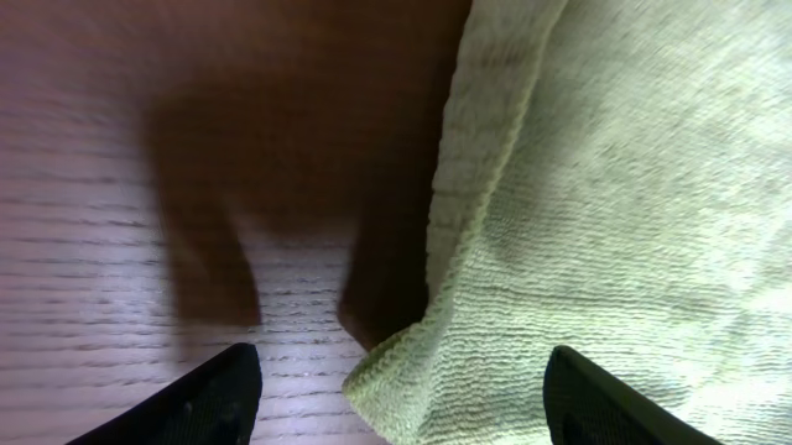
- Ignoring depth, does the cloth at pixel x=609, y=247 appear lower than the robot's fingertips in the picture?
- No.
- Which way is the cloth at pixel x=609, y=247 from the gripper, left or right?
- It's right for the cloth at pixel x=609, y=247.
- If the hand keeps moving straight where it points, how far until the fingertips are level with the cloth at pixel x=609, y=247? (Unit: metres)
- 0.039 metres ahead.
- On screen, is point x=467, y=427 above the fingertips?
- No.
